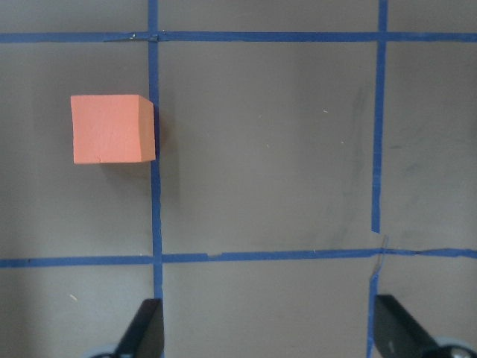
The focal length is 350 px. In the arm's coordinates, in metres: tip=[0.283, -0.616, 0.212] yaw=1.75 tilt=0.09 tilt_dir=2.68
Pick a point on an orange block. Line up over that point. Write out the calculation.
Orange block: pixel (111, 128)
Where the gripper would land: (242, 226)
Offset right in the image ≈ -0.117 m
Offset up in the image ≈ 0.102 m
Image right, in the arm's axes = (cos(yaw), sin(yaw)) = (cos(1.75), sin(1.75)) = (-0.178, 0.984)
Image up, in the arm's axes = (-sin(yaw), cos(yaw)) = (-0.984, -0.178)
Move = offset right · image right + offset up · image up = -0.117 · (-0.178, 0.984) + 0.102 · (-0.984, -0.178) = (-0.080, -0.133) m
New position = tip + move = (0.283, -0.616) + (-0.080, -0.133) = (0.203, -0.749) m
Distance to move = √((-0.080)² + (-0.133)²) = 0.155 m
Lined up to begin with (within 0.02 m)? 0.155 ≥ 0.02, so no
